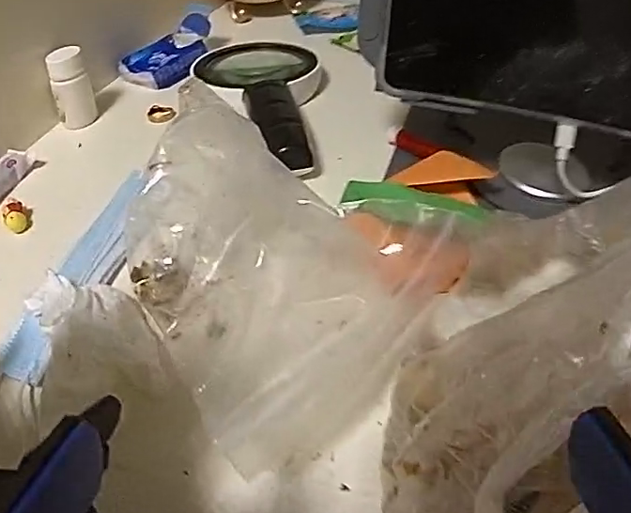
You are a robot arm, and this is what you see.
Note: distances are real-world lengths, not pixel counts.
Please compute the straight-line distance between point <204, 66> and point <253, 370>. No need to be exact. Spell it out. Twelve inches
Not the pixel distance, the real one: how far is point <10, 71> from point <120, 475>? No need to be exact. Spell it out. Twelve inches
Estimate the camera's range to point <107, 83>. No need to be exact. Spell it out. Nineteen inches
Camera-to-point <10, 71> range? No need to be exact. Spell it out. Fifteen inches
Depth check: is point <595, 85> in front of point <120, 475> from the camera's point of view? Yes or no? No
